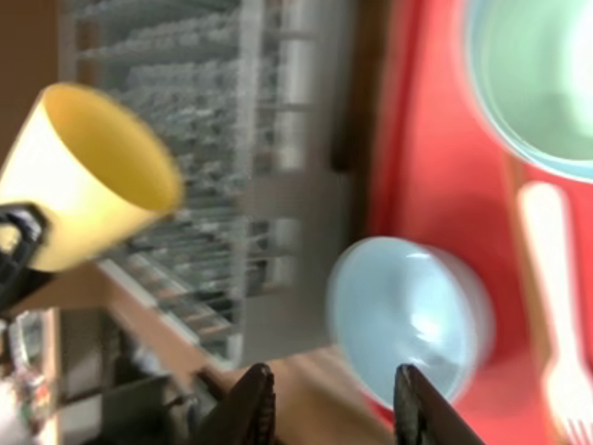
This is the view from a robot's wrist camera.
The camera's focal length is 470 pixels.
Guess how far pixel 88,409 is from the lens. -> Approx. 248.8 centimeters
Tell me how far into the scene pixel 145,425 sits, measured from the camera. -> Approx. 264.7 centimeters
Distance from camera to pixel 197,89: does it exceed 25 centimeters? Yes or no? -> Yes
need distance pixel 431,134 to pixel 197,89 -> Approx. 32.1 centimeters
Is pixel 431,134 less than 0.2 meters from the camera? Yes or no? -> No
